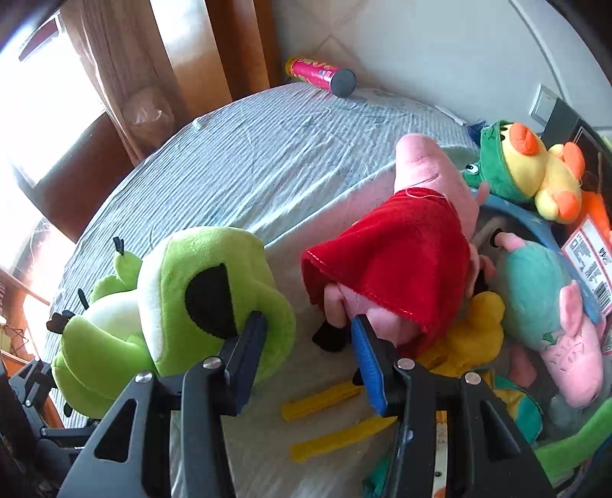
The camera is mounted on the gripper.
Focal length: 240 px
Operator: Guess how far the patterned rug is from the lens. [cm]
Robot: Not found
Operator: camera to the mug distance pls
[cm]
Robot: Not in the image
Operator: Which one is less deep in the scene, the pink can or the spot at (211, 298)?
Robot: spot at (211, 298)
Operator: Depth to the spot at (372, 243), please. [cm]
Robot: 13.3
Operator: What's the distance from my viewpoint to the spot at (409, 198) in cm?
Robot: 14.8
